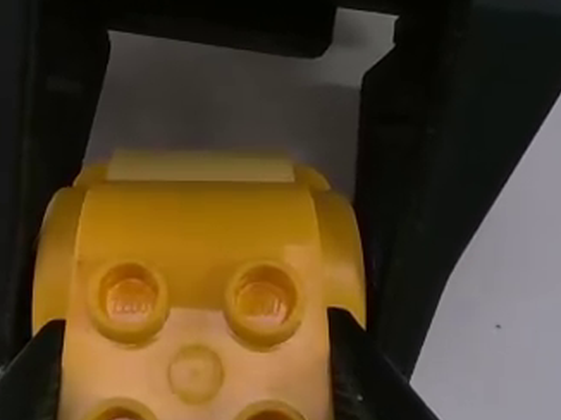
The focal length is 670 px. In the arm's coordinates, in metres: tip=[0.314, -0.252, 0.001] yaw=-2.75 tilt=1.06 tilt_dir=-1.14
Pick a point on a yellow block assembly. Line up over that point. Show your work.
Yellow block assembly: pixel (195, 374)
Spot straight below the gripper: (195, 355)
Offset right in the picture ≈ 0.000 m
Offset up in the picture ≈ -0.007 m
Picture right, in the arm's axes = (cos(yaw), sin(yaw)) = (cos(-2.75), sin(-2.75)) = (-0.924, -0.382)
Picture up, in the arm's axes = (-sin(yaw), cos(yaw)) = (0.382, -0.924)
Move = offset right × picture right + offset up × picture up = 0.000 × (-0.924, -0.382) + (-0.007) × (0.382, -0.924) = (-0.003, 0.006) m
New position = tip + move = (0.314, -0.252) + (-0.003, 0.006) = (0.311, -0.246) m
Distance to move = √((-0.003)² + 0.006²) = 0.007 m
Lined up already (within 0.02 m)? 0.007 < 0.02, so yes
